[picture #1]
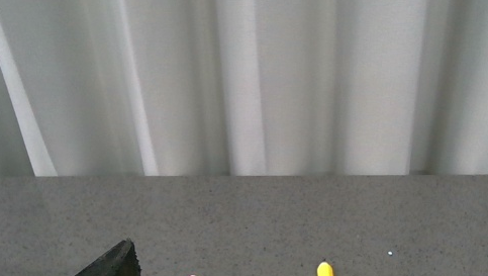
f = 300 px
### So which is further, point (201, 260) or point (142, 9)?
Point (142, 9).

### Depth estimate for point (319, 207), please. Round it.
45 cm.

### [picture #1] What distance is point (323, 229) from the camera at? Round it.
41 cm.

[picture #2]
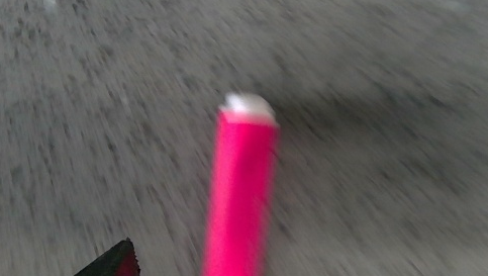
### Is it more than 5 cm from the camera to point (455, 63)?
Yes.

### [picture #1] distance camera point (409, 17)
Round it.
42 cm.

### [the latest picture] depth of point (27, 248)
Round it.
13 cm.

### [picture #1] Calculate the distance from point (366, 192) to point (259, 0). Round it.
34 cm.

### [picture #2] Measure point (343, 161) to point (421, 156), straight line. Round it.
3 cm.

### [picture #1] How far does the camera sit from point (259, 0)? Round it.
43 cm.

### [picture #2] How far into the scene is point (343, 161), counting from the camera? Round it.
11 cm.

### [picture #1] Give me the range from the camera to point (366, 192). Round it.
47 cm.

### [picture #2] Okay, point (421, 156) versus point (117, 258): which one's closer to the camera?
Point (117, 258).

